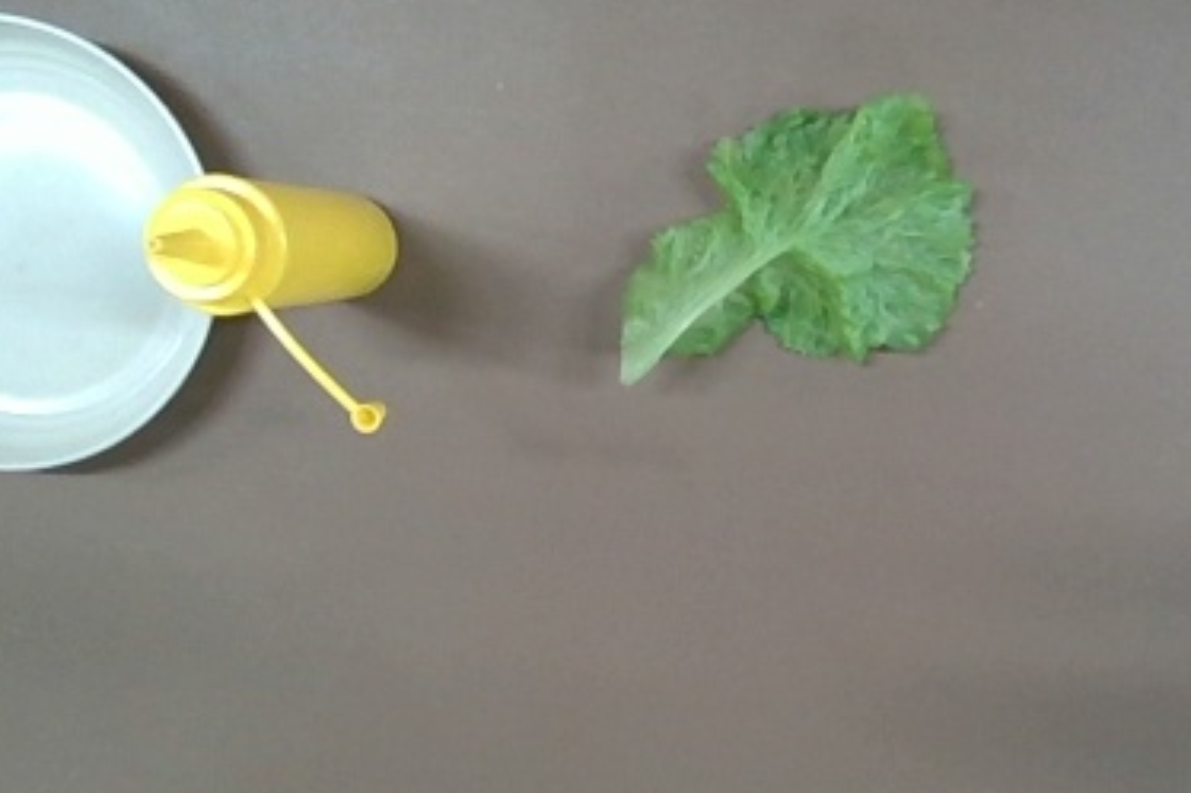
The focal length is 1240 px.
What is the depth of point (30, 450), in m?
0.55
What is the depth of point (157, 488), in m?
0.57
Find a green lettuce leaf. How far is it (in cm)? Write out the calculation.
Pixel: (845, 234)
Edges: (650, 252), (970, 217)
Size in pixels = sqrt((970 - 650)^2 + (252 - 217)^2) = 322 px
Actual size ≈ 14.1 cm
Distance = focal length * actual size / size in pixels = 1240 * 14.1 / 322 = 54.3 cm
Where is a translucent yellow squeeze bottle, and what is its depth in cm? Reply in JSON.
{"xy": [237, 243], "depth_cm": 40.3}
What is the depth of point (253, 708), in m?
0.58
